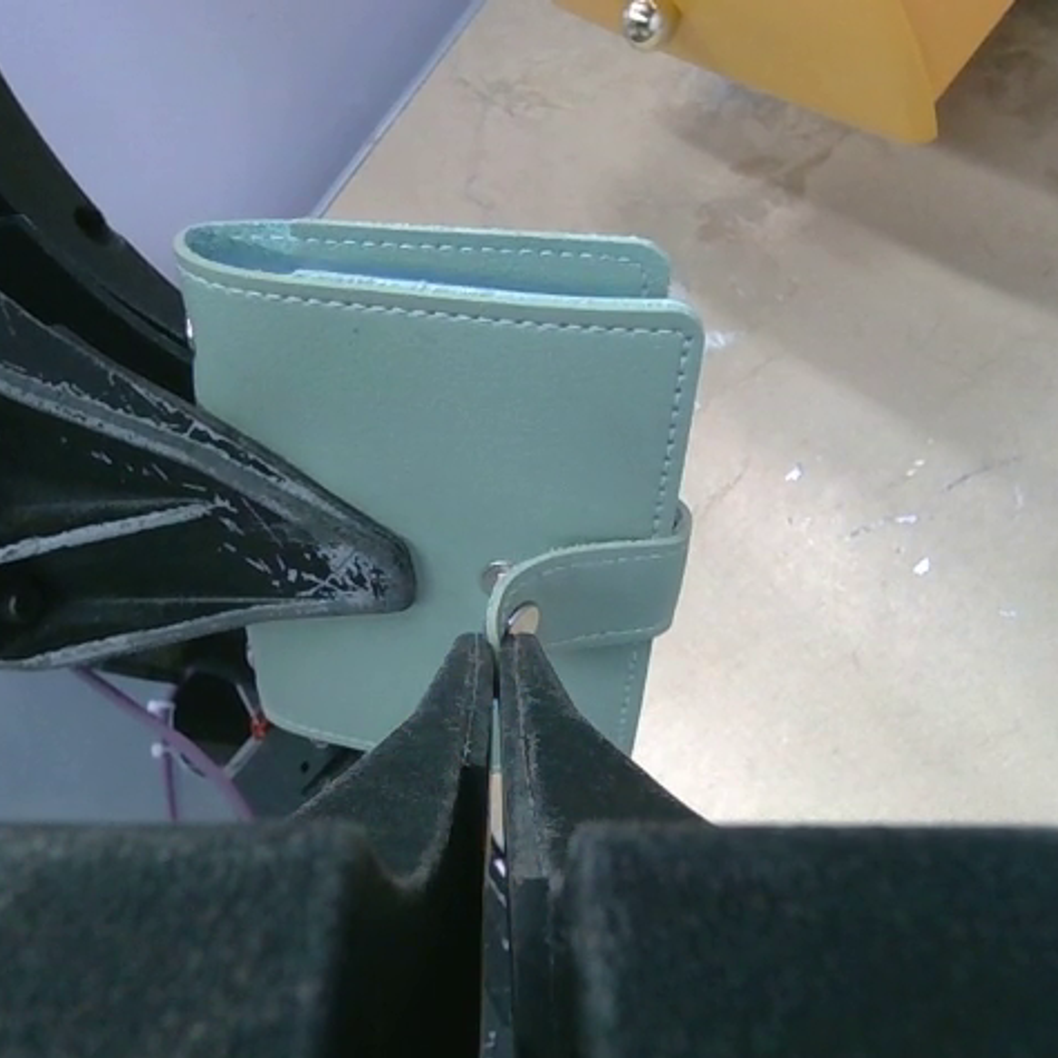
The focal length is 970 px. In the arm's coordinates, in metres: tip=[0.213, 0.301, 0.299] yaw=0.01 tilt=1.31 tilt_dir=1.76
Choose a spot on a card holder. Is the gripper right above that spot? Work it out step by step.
Card holder: at (458, 367)
Spot straight below the gripper: (605, 691)
Offset right in the image ≈ 0.008 m (measured in the arm's xy plane; from this camera angle, the point appears left of the landing spot)
Offset up in the image ≈ 0.036 m
Image right, in the arm's axes = (cos(yaw), sin(yaw)) = (cos(0.01), sin(0.01)) = (1.000, 0.010)
Image up, in the arm's axes = (-sin(yaw), cos(yaw)) = (-0.010, 1.000)
Move = offset right × image right + offset up × image up = 0.008 × (1.000, 0.010) + 0.036 × (-0.010, 1.000) = (0.008, 0.036) m
New position = tip + move = (0.213, 0.301) + (0.008, 0.036) = (0.221, 0.337) m
Distance to move = √(0.008² + 0.036²) = 0.037 m
Lined up (within 0.02 m)? 0.037 ≥ 0.02, so no
